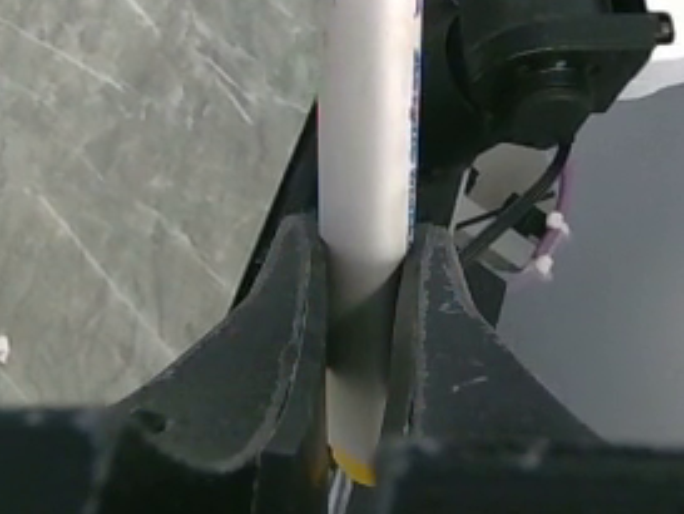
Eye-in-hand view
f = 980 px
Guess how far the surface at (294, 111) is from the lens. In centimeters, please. 45.5 cm.
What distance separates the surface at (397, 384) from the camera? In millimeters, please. 89 mm.
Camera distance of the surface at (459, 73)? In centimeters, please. 42.1 cm.
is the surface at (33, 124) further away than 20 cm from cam Yes.
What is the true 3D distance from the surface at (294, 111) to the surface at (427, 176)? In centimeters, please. 7.1 cm.
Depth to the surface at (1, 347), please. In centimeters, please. 35.4 cm.
